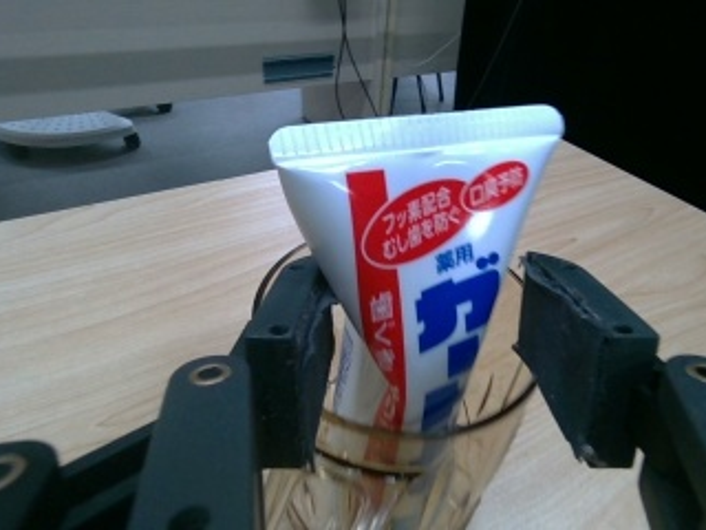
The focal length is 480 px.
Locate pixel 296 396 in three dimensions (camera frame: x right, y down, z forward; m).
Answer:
(-0.008, 0.020, 0.073)

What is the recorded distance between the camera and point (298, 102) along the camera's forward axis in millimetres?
2255

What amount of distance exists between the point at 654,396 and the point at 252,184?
341 mm

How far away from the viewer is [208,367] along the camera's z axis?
7.1 cm

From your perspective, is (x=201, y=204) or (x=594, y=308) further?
(x=201, y=204)

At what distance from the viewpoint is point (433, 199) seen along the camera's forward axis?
0.072 m

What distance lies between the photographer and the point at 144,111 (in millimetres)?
2081

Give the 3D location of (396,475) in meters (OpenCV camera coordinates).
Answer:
(0.009, 0.046, 0.103)

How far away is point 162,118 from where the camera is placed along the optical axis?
6.682 ft

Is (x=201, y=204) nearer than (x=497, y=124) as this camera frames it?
No

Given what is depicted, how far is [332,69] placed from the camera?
1.431 metres

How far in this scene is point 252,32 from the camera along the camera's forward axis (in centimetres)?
127.8

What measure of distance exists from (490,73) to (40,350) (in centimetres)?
137.7

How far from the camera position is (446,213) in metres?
0.072

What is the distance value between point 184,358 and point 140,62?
1.191 m

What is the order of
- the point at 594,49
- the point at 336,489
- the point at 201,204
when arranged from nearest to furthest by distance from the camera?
the point at 336,489 < the point at 201,204 < the point at 594,49

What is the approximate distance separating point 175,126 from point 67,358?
1.924m
